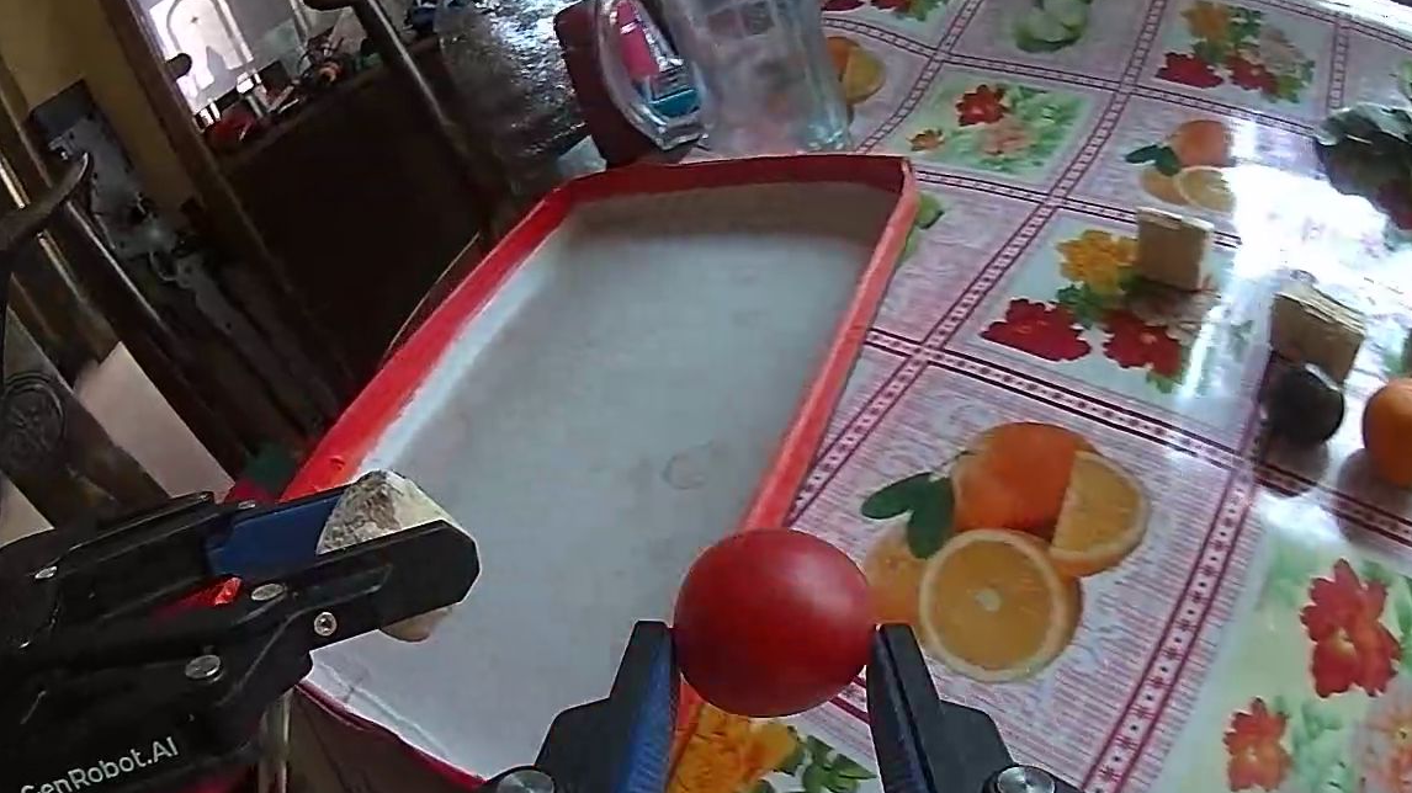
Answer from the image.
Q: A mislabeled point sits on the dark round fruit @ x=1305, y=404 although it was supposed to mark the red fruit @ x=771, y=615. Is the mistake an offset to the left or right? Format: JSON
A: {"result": "right"}
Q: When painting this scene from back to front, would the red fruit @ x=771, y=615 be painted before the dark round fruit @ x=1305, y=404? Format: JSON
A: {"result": "no"}
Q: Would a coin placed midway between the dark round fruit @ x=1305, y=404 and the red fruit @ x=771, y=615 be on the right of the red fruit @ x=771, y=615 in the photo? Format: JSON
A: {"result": "yes"}
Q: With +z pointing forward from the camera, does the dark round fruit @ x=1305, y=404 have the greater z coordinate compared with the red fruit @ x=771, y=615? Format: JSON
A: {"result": "yes"}
